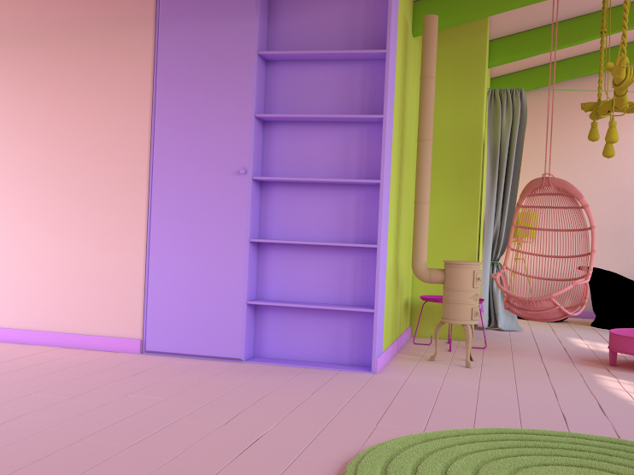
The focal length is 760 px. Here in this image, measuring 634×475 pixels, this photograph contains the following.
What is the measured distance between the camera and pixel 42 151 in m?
6.12

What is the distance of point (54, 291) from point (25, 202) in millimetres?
764

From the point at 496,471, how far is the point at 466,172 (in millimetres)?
4726

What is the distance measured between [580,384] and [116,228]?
369 centimetres

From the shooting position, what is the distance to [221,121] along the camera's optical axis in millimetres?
5744

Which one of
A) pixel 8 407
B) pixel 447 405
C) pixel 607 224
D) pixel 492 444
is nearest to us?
pixel 492 444

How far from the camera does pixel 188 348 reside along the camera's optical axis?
5.80m

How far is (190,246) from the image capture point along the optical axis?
19.0ft

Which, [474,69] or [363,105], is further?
[474,69]

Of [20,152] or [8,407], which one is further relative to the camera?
[20,152]

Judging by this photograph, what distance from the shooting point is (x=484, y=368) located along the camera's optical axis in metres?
5.93

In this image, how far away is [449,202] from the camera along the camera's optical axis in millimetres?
7535

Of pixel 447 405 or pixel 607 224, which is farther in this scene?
pixel 607 224

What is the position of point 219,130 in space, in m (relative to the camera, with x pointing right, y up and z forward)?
(-0.74, 0.81, 5.75)

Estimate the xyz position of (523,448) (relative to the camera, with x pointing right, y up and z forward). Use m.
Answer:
(0.96, -0.98, 3.53)

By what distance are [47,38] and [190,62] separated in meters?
1.27

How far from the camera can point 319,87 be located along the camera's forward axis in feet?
19.1

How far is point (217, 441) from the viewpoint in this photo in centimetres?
357

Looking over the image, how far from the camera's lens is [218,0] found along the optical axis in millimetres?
5755

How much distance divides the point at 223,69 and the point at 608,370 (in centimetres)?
388

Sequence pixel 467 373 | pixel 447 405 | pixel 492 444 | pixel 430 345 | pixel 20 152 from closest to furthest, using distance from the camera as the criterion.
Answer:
pixel 492 444
pixel 447 405
pixel 467 373
pixel 20 152
pixel 430 345

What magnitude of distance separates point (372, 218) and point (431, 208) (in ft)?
6.51

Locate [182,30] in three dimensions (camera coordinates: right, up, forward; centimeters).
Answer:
(-103, 159, 582)
